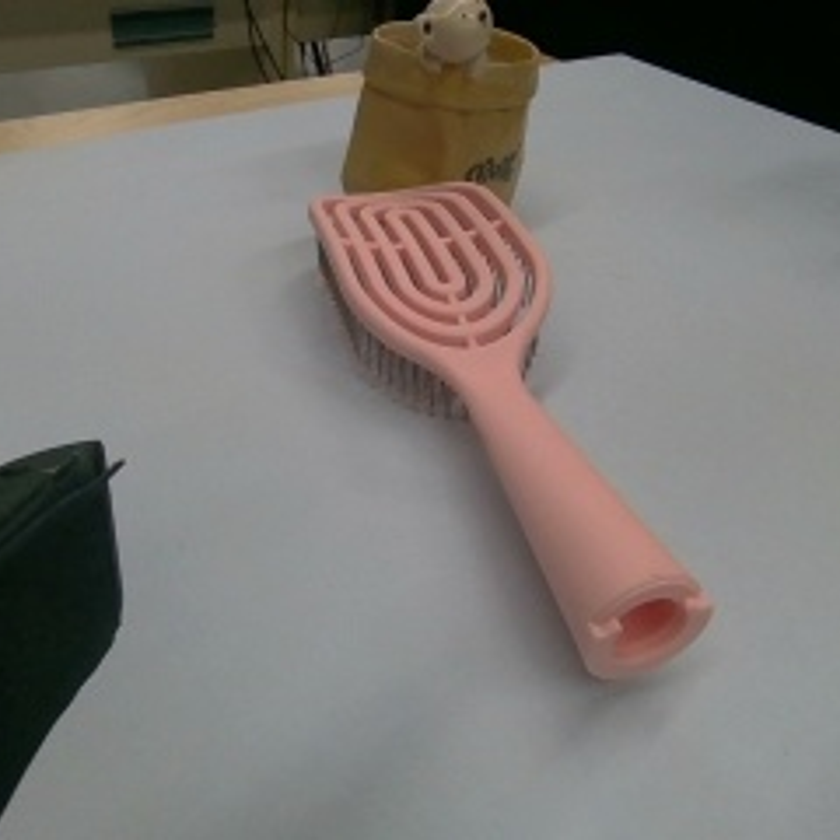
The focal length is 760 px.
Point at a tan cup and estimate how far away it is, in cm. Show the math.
Location: (439, 120)
Edges: (358, 104), (525, 122)
Size in pixels = sqrt((525 - 358)**2 + (122 - 104)**2) = 168 px
Physical size ~ 7.3 cm
Depth = focal length * physical size / size in pixels = 760 * 7.3 / 168 = 33.0 cm
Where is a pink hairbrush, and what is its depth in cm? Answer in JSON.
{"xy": [435, 267], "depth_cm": 26.6}
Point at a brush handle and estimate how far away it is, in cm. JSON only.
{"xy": [635, 603], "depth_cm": 16.1}
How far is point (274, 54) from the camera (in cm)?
157.3
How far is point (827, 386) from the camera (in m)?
0.295
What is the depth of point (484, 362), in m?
0.234
